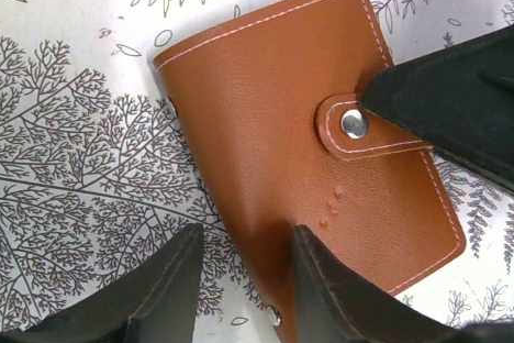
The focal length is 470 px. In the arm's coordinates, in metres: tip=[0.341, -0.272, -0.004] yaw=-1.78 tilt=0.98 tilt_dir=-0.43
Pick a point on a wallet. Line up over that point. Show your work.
Wallet: pixel (265, 77)
Spot straight below the gripper: (245, 234)
Offset right in the picture ≈ 0.004 m
Offset up in the picture ≈ 0.050 m
Picture right, in the arm's axes = (cos(yaw), sin(yaw)) = (cos(-1.78), sin(-1.78)) = (-0.208, -0.978)
Picture up, in the arm's axes = (-sin(yaw), cos(yaw)) = (0.978, -0.208)
Move = offset right * picture right + offset up * picture up = 0.004 * (-0.208, -0.978) + 0.050 * (0.978, -0.208) = (0.048, -0.014) m
New position = tip + move = (0.341, -0.272) + (0.048, -0.014) = (0.389, -0.286) m
Length of the move = sqrt(0.048^2 + (-0.014)^2) = 0.050 m
Lined up to begin with (within 0.02 m)? 0.050 >= 0.02, so no
